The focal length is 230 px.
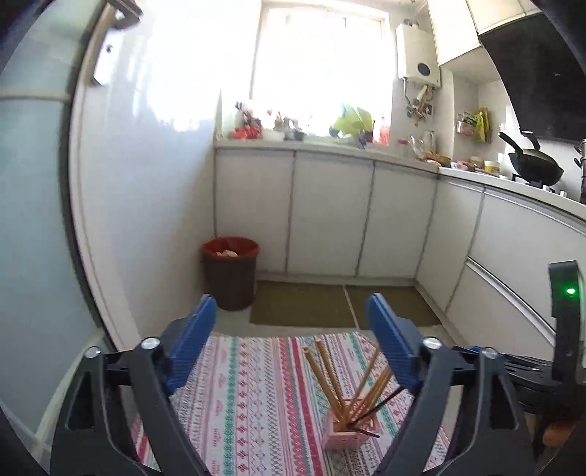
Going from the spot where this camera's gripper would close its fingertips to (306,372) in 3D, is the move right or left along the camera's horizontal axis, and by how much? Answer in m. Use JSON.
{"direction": "right", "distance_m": 0.031}

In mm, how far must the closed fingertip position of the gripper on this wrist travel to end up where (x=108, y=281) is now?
338

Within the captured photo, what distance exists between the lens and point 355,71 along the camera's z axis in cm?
136.9

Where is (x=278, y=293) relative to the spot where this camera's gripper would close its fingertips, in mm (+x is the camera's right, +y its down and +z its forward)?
(-76, 258, 1070)

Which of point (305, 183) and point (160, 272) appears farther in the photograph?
point (305, 183)

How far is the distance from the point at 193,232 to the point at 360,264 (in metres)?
0.898

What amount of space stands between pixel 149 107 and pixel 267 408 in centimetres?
75.5

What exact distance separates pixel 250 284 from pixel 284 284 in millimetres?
291

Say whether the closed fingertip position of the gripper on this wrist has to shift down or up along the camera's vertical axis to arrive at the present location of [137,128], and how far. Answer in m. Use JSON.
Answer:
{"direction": "up", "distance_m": 0.304}

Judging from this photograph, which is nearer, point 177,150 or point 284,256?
point 177,150

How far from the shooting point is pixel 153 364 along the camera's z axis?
0.060 metres

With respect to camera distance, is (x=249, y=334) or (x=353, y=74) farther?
(x=353, y=74)

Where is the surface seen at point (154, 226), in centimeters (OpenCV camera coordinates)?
(-40.4, -3.9, 57.2)

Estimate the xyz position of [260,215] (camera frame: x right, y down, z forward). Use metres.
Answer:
(-0.168, -0.121, 1.149)

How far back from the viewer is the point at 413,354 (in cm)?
6.9

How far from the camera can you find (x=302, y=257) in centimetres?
123.2

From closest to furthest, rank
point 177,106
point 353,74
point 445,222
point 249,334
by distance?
point 177,106 → point 249,334 → point 445,222 → point 353,74

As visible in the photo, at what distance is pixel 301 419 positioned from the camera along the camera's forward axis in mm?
335

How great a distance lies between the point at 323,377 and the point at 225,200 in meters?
1.007

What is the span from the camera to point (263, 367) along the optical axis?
1.490 ft

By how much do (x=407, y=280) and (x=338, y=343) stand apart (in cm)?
96.5

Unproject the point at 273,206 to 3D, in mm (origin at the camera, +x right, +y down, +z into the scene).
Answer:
(-101, -165, 1130)

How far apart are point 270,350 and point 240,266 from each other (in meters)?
0.504

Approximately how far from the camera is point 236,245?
1122 mm

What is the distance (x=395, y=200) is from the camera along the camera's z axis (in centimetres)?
110.4

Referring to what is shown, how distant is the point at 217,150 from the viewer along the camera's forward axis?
1028 mm

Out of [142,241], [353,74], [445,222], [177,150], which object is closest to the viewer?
[142,241]
